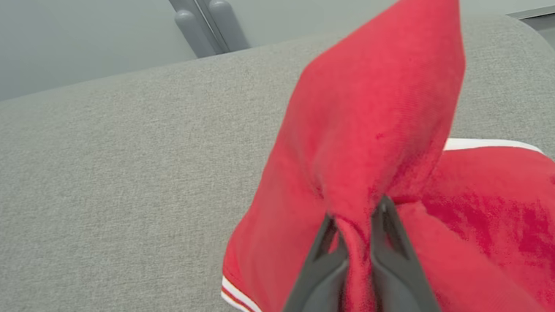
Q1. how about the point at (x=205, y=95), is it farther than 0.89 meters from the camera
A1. no

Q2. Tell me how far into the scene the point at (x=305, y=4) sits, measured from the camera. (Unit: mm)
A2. 669 millimeters

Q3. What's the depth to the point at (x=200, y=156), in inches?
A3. 12.8 inches

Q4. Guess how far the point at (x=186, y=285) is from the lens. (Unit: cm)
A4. 26.7 centimeters

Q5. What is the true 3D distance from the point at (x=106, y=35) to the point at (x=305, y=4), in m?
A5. 0.364 meters

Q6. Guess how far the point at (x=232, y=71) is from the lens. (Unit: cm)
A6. 38.4 centimeters

